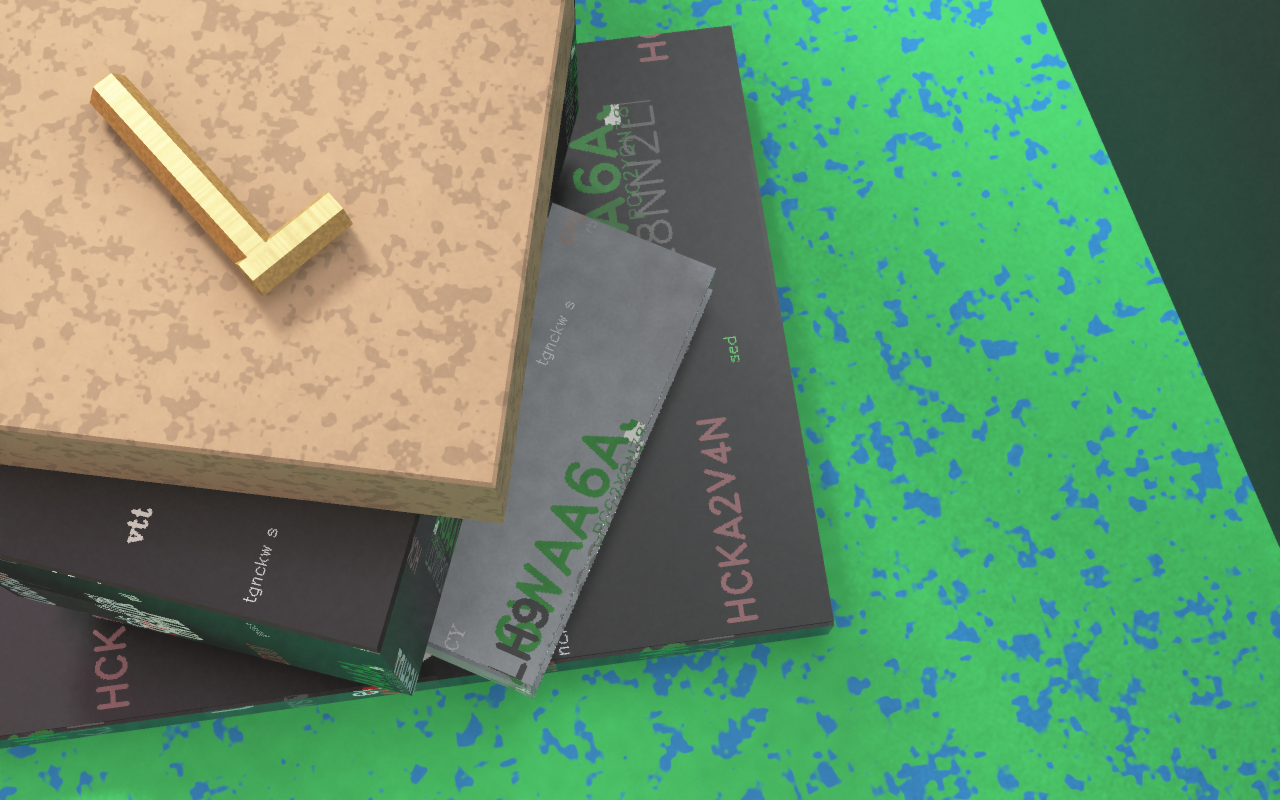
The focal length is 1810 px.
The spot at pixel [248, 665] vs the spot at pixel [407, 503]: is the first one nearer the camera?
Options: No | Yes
No
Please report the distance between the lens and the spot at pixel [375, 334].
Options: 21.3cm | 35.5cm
35.5cm
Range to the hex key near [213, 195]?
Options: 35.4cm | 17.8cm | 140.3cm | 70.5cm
35.4cm
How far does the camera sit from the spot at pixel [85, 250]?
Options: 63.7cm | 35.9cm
35.9cm
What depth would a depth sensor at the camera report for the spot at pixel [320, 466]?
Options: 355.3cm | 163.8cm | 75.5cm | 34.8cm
34.8cm
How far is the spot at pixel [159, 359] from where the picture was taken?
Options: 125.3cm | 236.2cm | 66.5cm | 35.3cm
35.3cm
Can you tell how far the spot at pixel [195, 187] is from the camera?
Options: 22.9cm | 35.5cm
35.5cm
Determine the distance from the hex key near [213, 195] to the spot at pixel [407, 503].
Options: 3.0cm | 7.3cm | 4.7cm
7.3cm
